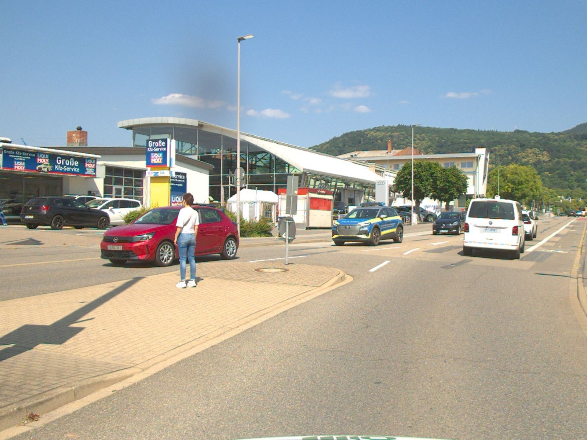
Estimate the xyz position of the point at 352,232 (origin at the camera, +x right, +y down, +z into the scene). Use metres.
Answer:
(2.43, 0.49, 24.46)

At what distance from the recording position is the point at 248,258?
16881mm

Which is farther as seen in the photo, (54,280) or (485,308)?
(54,280)

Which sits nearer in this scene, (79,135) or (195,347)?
(195,347)

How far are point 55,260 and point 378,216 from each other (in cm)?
1371

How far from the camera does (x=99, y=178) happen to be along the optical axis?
36.9m

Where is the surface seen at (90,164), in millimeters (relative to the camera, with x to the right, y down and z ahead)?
(-11779, -3104, 34866)

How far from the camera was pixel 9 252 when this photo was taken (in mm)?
16384

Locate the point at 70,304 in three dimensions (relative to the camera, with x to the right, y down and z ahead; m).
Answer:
(-3.40, 1.23, 9.19)

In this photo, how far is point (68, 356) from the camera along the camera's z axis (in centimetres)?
617

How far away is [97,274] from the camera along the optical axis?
1278 centimetres

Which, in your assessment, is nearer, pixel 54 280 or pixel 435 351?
pixel 435 351

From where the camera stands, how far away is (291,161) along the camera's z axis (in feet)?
179

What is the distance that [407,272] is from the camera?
560 inches

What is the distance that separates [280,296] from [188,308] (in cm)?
182

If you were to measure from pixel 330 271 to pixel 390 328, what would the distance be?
5.27 metres

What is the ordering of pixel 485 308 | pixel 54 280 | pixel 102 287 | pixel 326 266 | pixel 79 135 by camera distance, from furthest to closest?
pixel 79 135 → pixel 326 266 → pixel 54 280 → pixel 102 287 → pixel 485 308

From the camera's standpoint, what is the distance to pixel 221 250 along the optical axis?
16045 mm

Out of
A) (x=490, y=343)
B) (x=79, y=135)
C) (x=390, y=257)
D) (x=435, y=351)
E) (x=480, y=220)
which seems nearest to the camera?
(x=435, y=351)

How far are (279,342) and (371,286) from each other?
4.77 m

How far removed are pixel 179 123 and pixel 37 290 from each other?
51408mm

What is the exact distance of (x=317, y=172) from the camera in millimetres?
56602

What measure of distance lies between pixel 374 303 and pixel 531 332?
279 centimetres
